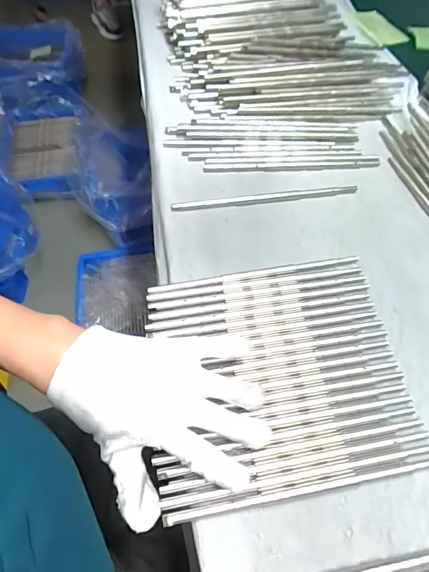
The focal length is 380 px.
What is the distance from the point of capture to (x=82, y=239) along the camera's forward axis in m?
1.365

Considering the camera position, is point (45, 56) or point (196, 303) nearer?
point (196, 303)

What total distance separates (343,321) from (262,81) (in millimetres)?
341

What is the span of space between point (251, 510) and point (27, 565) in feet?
0.526

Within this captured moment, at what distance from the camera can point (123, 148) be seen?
1.239 m

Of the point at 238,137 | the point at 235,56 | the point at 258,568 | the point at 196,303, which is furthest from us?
the point at 235,56

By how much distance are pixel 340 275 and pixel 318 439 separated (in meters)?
0.159

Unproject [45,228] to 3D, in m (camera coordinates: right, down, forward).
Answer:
(-0.596, -0.202, 1.358)

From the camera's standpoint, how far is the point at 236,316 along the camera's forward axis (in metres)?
0.359

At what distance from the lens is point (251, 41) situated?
53.7 cm

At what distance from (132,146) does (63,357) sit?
1.092 m

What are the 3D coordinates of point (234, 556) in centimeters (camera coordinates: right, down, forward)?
(1.4, 18.9, 26.9)

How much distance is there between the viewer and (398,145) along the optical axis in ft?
1.570

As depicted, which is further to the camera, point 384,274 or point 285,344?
point 384,274

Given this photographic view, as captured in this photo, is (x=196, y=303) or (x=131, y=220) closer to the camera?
(x=196, y=303)

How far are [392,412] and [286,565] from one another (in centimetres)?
14.1

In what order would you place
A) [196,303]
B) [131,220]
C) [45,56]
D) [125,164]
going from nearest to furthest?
1. [196,303]
2. [131,220]
3. [125,164]
4. [45,56]

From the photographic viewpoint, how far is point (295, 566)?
0.869ft

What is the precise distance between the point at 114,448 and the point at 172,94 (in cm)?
45.8

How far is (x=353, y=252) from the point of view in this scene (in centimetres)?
40.0

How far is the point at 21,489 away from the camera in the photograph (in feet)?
0.638

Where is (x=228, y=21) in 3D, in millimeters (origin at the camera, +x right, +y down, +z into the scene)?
(19, -367, 534)

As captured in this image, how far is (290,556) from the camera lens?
268 millimetres
